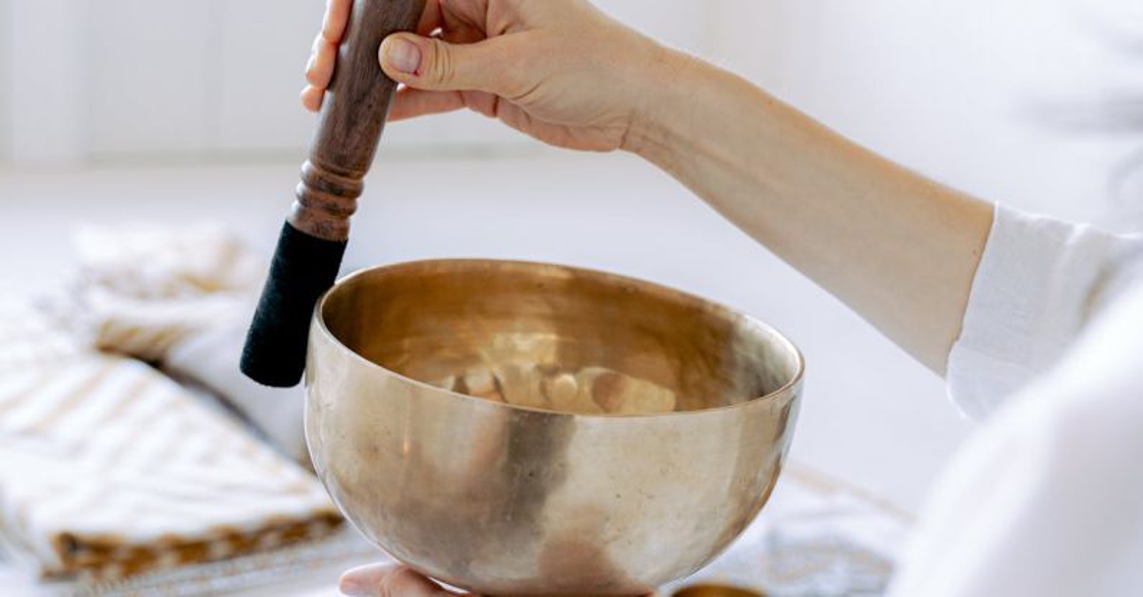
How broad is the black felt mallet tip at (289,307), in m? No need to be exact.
Just about 0.02 m.
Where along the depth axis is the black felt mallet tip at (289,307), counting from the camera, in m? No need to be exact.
It's about 0.95 m away.
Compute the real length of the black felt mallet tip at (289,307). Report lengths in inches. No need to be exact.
My estimate is 3 in.
